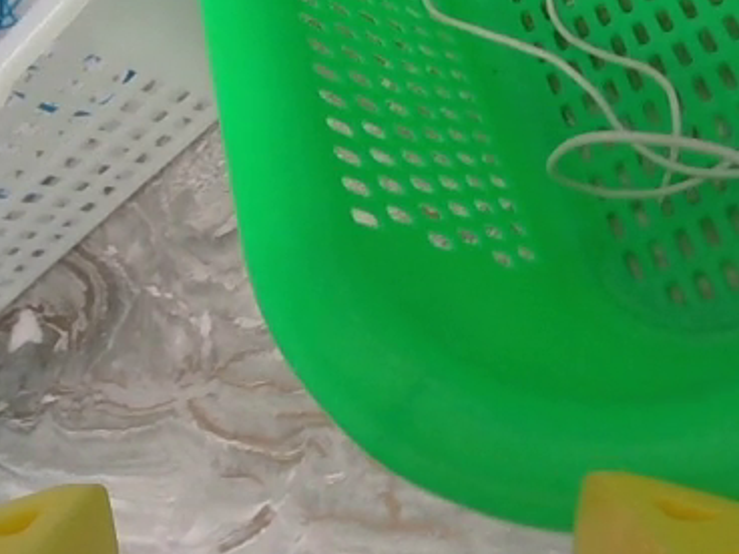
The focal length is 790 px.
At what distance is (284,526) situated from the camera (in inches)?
9.49

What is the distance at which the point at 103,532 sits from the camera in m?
0.092

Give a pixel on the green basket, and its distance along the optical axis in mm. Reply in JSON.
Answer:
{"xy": [294, 139], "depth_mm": 147}

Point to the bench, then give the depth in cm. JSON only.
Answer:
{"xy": [193, 440], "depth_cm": 26.8}

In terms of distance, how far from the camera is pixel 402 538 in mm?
220

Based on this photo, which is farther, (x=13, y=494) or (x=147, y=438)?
(x=13, y=494)

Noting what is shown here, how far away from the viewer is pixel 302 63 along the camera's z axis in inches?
6.22

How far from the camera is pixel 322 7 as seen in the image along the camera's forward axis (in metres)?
0.175

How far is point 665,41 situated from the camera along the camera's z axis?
0.674 ft

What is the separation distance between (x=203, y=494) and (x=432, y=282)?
5.70 inches

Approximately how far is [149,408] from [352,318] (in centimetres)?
17.5

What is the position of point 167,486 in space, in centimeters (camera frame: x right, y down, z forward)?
(-6.9, 7.1, 26.9)

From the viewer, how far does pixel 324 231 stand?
139 mm

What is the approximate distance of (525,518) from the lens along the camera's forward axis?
0.361 ft

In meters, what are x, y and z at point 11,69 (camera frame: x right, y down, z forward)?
(-0.091, -0.053, 0.191)

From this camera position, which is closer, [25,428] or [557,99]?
[557,99]

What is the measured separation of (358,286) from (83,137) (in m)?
0.156

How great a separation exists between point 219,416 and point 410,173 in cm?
13.1
